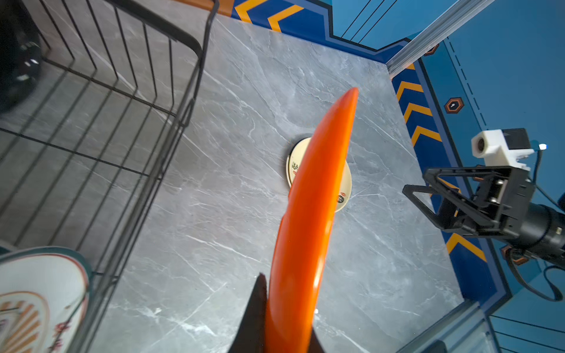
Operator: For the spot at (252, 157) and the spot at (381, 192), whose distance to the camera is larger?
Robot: spot at (381, 192)
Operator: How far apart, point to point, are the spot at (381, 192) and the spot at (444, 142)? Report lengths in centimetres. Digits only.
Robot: 30.1
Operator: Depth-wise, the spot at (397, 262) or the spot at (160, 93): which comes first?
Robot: spot at (160, 93)
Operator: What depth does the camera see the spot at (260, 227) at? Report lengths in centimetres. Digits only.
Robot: 34.6
